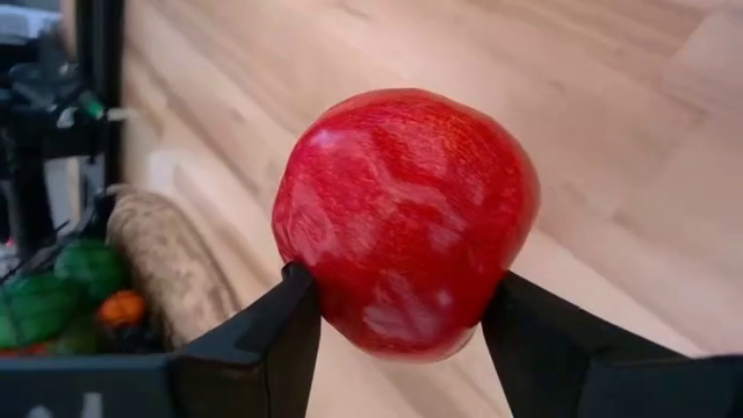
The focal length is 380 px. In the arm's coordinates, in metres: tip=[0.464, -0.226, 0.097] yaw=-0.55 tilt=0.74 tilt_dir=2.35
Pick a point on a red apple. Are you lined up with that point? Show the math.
Red apple: pixel (405, 221)
Spot straight below the gripper: (404, 276)
Offset right in the picture ≈ 0.012 m
Offset up in the picture ≈ 0.021 m
Picture right, in the arm's axes = (cos(yaw), sin(yaw)) = (cos(-0.55), sin(-0.55)) = (0.853, -0.523)
Picture up, in the arm's axes = (-sin(yaw), cos(yaw)) = (0.523, 0.853)
Move = offset right × picture right + offset up × picture up = 0.012 × (0.853, -0.523) + 0.021 × (0.523, 0.853) = (0.021, 0.012) m
Target = tip + move = (0.464, -0.226) + (0.021, 0.012) = (0.485, -0.214) m
Length of the move = √(0.021² + 0.012²) = 0.024 m
Lined up (within 0.02 m)? 0.024 ≥ 0.02, so no
